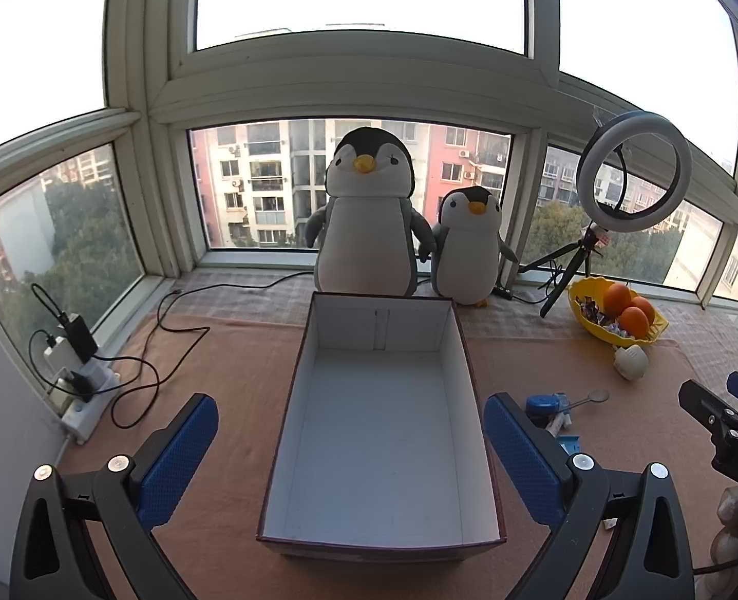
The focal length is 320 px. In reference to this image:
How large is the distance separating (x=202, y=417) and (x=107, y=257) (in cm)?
58.2

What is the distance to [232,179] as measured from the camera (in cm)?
57.6

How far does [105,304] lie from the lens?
45.0 centimetres

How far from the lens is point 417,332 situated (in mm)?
450

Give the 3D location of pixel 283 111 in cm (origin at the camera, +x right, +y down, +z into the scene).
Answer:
(-14.4, -32.8, 46.4)

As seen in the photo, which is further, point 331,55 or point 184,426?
point 331,55

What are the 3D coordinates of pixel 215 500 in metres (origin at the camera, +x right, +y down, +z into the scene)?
(-0.165, 0.221, 0.267)

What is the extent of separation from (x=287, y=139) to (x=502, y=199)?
0.433 m

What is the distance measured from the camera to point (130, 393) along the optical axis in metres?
0.359

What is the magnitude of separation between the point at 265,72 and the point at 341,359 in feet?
1.553

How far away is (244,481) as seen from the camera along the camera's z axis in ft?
0.958

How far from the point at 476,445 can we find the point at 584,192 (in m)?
0.435

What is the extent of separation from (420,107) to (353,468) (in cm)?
52.6

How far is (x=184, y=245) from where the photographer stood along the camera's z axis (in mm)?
595

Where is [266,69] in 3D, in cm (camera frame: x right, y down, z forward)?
(-15.8, -36.9, 38.7)

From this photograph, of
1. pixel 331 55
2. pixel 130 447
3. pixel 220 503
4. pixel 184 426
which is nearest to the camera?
pixel 184 426

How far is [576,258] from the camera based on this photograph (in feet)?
1.742

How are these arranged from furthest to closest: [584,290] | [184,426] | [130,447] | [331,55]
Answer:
[584,290], [331,55], [130,447], [184,426]

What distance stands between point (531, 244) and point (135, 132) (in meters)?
0.839

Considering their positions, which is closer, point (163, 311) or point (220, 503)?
point (220, 503)

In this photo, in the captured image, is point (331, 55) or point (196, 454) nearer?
point (196, 454)

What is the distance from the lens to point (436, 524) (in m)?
0.266

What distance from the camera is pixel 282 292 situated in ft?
1.922
